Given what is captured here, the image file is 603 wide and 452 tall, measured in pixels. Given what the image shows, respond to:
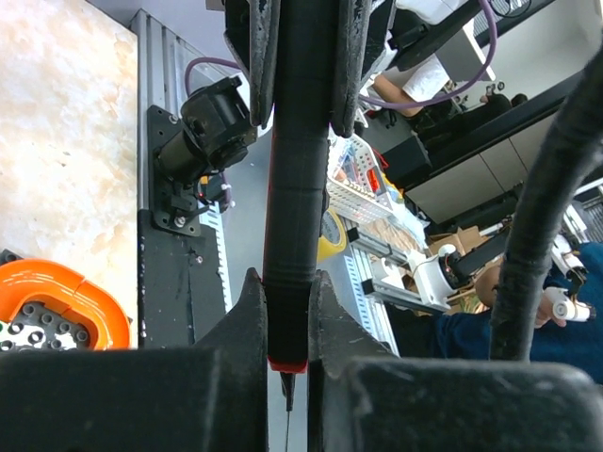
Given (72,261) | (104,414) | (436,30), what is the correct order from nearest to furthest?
(104,414)
(72,261)
(436,30)

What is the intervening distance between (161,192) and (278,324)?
42.0cm

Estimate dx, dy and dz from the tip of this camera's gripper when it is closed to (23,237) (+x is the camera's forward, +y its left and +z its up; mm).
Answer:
(205, 245, 9)

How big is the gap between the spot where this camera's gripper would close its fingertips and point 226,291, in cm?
39.1

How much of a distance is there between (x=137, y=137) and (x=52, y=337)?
11.48 inches

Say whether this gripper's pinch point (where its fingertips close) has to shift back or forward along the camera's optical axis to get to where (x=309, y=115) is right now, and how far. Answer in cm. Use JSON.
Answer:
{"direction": "back", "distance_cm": 3.4}

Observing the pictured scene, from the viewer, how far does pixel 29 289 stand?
1.033ft

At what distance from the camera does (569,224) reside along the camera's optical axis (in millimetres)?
3069

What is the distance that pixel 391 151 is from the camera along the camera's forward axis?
4.216m

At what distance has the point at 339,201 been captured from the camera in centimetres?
82.5

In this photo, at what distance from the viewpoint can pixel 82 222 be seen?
0.410 m

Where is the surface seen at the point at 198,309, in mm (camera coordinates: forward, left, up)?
(473, 120, -97)

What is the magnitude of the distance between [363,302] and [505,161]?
12.658 ft

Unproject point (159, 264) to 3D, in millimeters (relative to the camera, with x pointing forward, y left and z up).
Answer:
(460, 161, -43)

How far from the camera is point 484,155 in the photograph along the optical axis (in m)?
4.050

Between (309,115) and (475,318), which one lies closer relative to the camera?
(309,115)

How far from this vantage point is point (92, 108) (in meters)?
0.489

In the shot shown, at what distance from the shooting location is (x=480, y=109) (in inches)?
167.00

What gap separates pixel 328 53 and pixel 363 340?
0.076 m

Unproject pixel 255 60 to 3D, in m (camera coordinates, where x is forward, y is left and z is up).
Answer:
(0.109, 0.012, 0.044)

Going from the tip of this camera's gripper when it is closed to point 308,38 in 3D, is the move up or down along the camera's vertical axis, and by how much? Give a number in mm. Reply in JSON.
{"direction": "up", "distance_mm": 70}

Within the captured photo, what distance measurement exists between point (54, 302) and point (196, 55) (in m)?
0.562

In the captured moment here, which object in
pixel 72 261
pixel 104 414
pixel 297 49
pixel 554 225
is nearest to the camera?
pixel 104 414

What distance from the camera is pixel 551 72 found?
160.71 inches

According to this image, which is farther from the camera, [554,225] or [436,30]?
[436,30]

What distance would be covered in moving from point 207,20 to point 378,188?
53.3 centimetres

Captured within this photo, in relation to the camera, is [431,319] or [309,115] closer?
[309,115]
